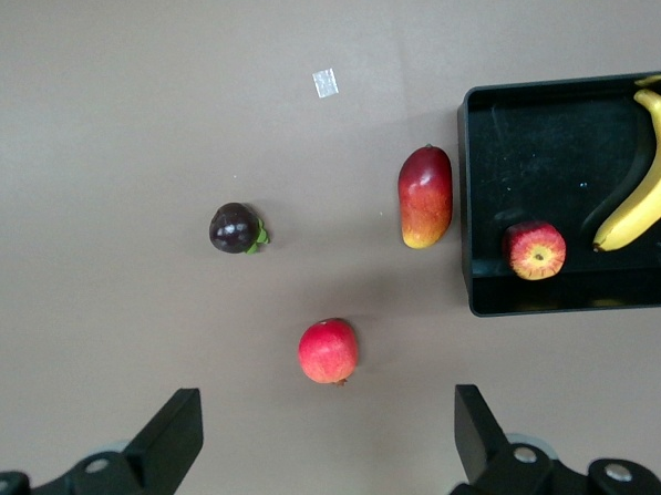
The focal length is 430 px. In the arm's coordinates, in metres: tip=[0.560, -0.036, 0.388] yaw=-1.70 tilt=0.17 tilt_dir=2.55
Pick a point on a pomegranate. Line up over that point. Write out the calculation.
Pomegranate: pixel (329, 351)
Spot straight below the gripper: (372, 209)
Gap right in the picture ≈ -0.052 m
Gap up in the picture ≈ -0.165 m
Picture right, in the arm's axes = (cos(yaw), sin(yaw)) = (cos(-1.70), sin(-1.70)) = (-0.129, -0.992)
Picture up, in the arm's axes = (-sin(yaw), cos(yaw)) = (0.992, -0.129)
Move = gap right · picture right + gap up · picture up = -0.052 · (-0.129, -0.992) + (-0.165) · (0.992, -0.129) = (-0.157, 0.073) m
Goal = tip + move = (0.560, -0.036) + (-0.157, 0.073) = (0.403, 0.037) m
Distance to move = √((-0.157)² + 0.073²) = 0.173 m
Lined up to begin with (within 0.02 m)? 0.173 ≥ 0.02, so no
